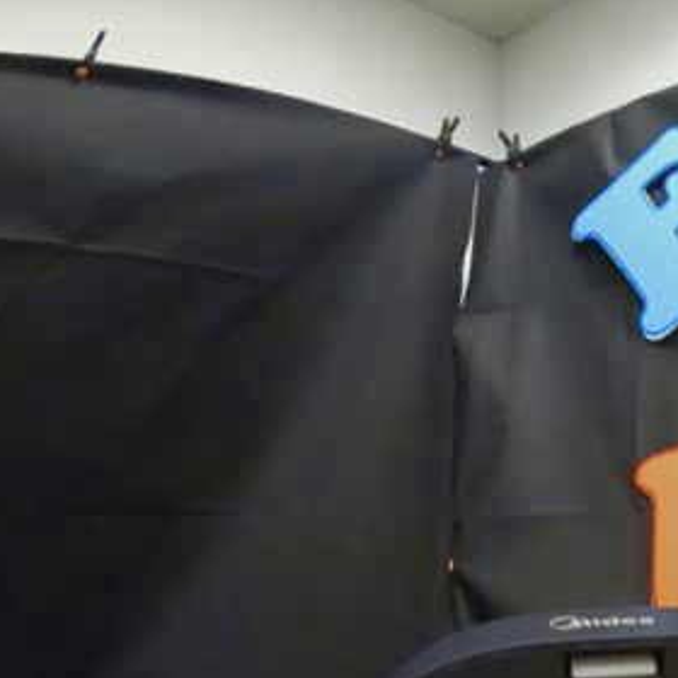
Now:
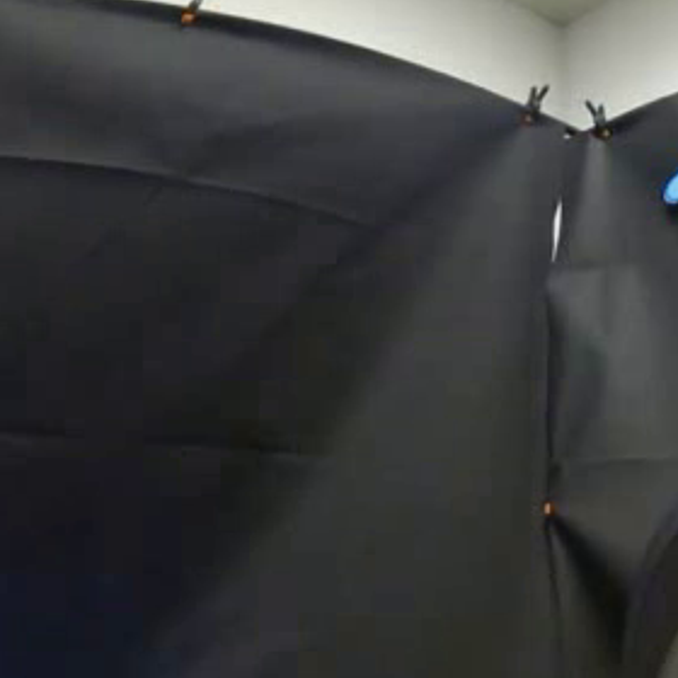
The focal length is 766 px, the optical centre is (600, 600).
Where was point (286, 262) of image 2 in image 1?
[183, 325]
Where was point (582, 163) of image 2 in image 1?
[494, 198]
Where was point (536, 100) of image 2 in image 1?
[447, 133]
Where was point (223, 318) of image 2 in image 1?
[121, 387]
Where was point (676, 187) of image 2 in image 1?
[582, 223]
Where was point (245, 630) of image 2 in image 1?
out of view
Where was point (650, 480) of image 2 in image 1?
[548, 536]
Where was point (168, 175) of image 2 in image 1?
[64, 243]
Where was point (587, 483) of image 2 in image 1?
[487, 539]
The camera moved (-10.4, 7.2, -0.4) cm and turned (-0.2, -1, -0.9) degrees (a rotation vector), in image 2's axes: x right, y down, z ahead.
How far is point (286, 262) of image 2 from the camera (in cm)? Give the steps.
Match in image 1: (183, 325)
Lens distortion: too large to triangulate
Depth ≈ 76.4 cm
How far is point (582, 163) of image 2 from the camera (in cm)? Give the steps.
Match in image 1: (494, 198)
Lens distortion: too large to triangulate
Depth ≈ 103.0 cm
